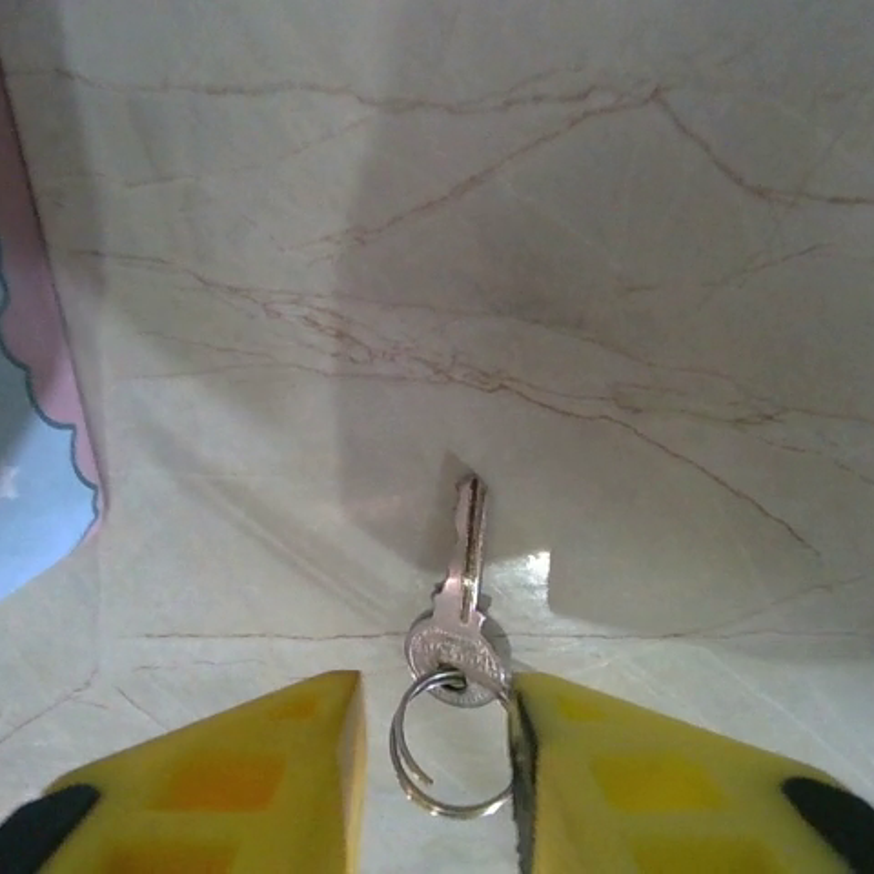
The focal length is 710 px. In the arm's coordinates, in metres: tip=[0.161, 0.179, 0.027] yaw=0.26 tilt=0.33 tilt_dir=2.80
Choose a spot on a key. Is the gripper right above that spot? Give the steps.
Key: pixel (447, 638)
Going straight down, the gripper lands at: (473, 641)
Gap right in the image: about -0.004 m
Gap up in the image: about -0.001 m
Image right, in the arm's axes = (cos(yaw), sin(yaw)) = (cos(0.26), sin(0.26)) = (0.966, 0.257)
Image up, in the arm's axes = (-sin(yaw), cos(yaw)) = (-0.257, 0.966)
Move = gap right * image right + gap up * image up = -0.004 * (0.966, 0.257) + (-0.001) * (-0.257, 0.966) = (-0.004, -0.002) m
Target = tip + move = (0.161, 0.179) + (-0.004, -0.002) = (0.157, 0.177) m
Length of the move = sqrt((-0.004)^2 + (-0.002)^2) = 0.004 m
Lined up (within 0.02 m)? 0.004 < 0.02, so yes
